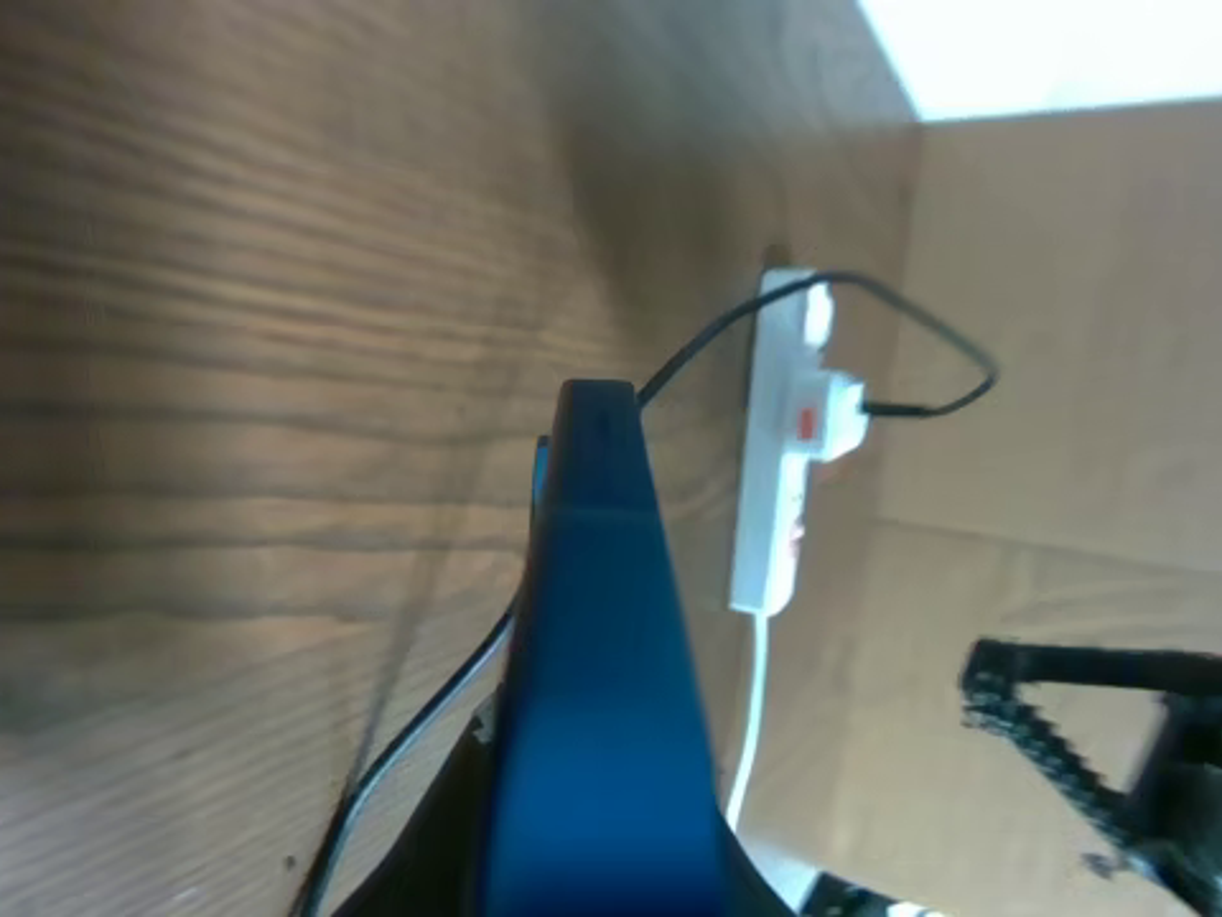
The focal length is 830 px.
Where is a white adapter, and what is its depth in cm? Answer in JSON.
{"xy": [808, 421], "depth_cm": 45.7}
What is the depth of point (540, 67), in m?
0.274
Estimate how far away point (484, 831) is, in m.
0.059
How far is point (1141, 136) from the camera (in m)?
0.731
